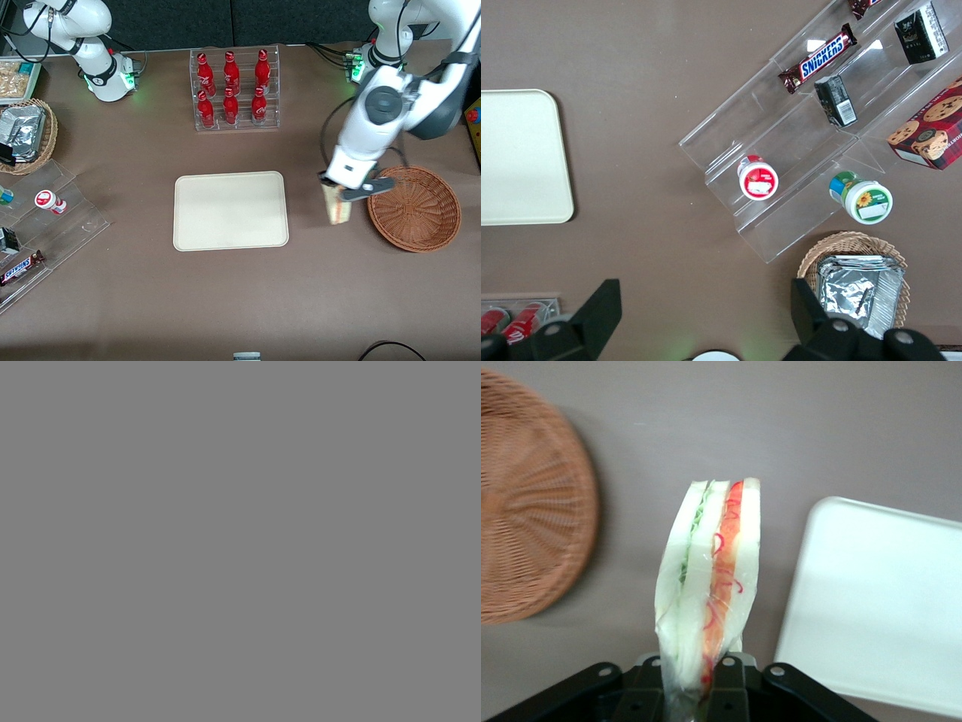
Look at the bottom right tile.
**Question:** Camera-to-sandwich at x=707, y=587 range, in centimeters? Leave out the unit.
**Answer:** 15.4

**Question:** Looking at this photo, what's the depth of the point at x=887, y=557, in centimeters? Leave out the unit.
**Answer:** 39.1

**Question:** Compute the norm of the vector from the point at x=887, y=557 to the sandwich at x=707, y=587. Report lengths in centimeters. Leave out the unit.
**Answer:** 32.9

**Question:** Looking at this photo, what's the depth of the point at x=747, y=454, in centimeters? Leave out the unit.
**Answer:** 37.6

